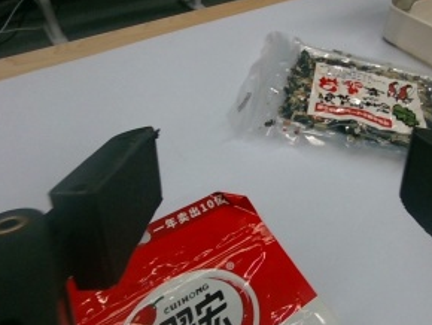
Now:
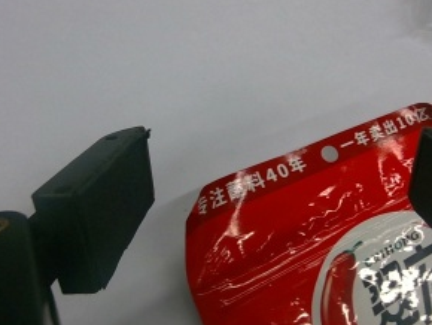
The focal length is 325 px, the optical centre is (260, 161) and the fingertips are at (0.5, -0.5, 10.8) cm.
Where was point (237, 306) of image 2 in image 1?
out of view
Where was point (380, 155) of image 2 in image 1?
[185, 234]
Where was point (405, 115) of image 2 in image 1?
[207, 201]
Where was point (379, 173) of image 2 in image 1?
[182, 246]
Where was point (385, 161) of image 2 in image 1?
[188, 237]
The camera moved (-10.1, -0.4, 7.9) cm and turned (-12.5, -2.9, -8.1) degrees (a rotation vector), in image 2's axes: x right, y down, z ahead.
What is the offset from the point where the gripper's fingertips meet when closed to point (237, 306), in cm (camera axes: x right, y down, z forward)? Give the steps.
Same point in image 1: out of view, so can't triangulate
Depth by eye: about 11.5 cm
Right of the camera = (x - centre x) * depth / focal length = (237 - 260) * 11.5 / 325 = -0.8 cm
Down from the camera = (y - centre y) * depth / focal length = (306 - 161) * 11.5 / 325 = 5.1 cm
From the fingertips = (right, down, depth) - fingertips = (-0.8, 5.1, 11.5) - (0.5, -0.5, 10.8) = (-1.3, 5.6, 0.7) cm
If I closed now, would that point be between the fingertips? no
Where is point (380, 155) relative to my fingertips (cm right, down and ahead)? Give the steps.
Same point in image 1: (185, 234)
Lens distortion: small
With the camera's turn undone = (185, 234) rotated by (12.5, 2.9, 8.1) degrees = (199, 152)
Parallax in x = 199 - 380 = -181 px
Pixels from centre = 199 - 260 = -61 px
Depth = (focal length * move right - pixels from centre * move ahead) / parallax = (325 * (-10.1) - (-61) * 7.9) / (-181) = (-3282.5 - (-481.9)) / (-181) = -2800.6 / (-181) = 15.5 cm
Right of the camera = (x - centre x) * depth / focal length = (380 - 260) * 15.5 / 325 = 5.7 cm
Down from the camera = (y - centre y) * depth / focal length = (155 - 161) * 15.5 / 325 = -0.3 cm
From the fingertips = (right, down, depth) - fingertips = (5.7, -0.3, 15.5) - (0.5, -0.5, 10.8) = (5.2, 0.2, 4.7) cm
If I closed now, would that point be between the fingertips? no
